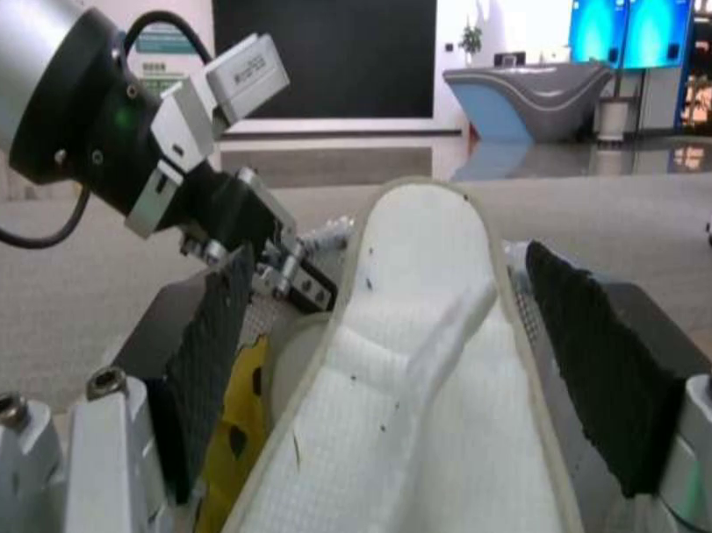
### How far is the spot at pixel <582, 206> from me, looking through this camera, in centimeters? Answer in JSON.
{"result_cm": 259.9}

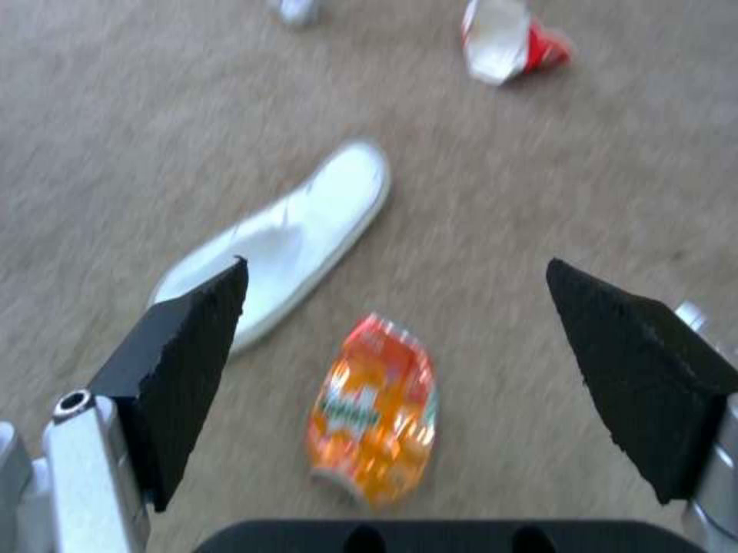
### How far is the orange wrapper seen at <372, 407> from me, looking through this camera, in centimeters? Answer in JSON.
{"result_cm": 27.4}

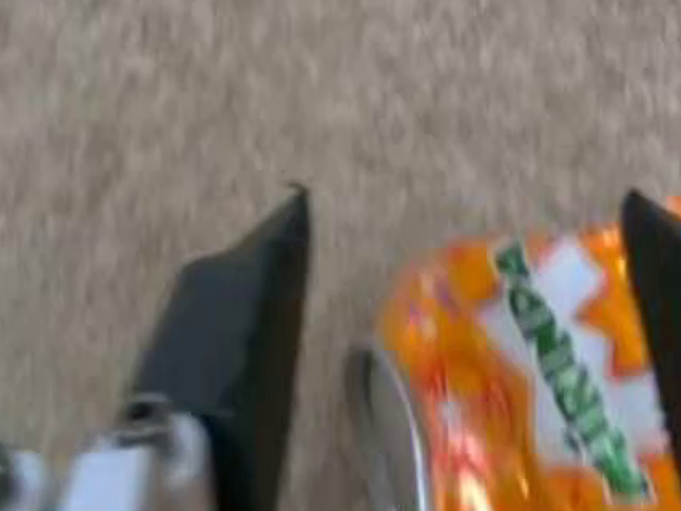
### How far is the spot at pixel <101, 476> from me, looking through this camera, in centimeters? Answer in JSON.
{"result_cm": 7.4}

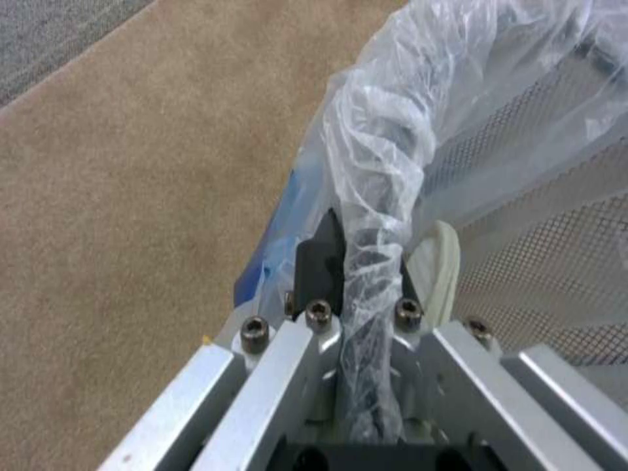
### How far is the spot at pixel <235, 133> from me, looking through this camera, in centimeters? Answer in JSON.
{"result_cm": 53.4}

